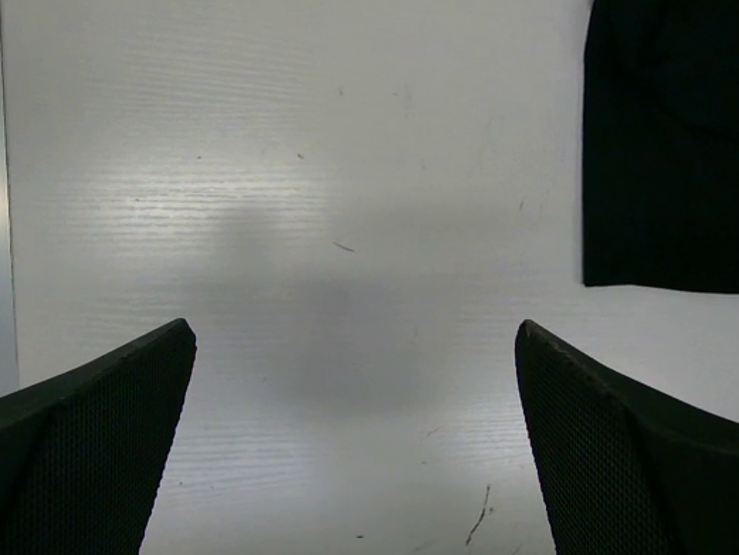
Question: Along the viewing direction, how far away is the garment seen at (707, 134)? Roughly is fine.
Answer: I'd estimate 37 cm.

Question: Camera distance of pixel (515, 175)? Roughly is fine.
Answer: It's roughly 34 cm from the lens.

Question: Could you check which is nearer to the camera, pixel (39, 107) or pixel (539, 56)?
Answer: pixel (39, 107)

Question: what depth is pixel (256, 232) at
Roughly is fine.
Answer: Estimated at 31 cm.

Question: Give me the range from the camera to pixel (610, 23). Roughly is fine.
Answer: Depth: 35 cm.

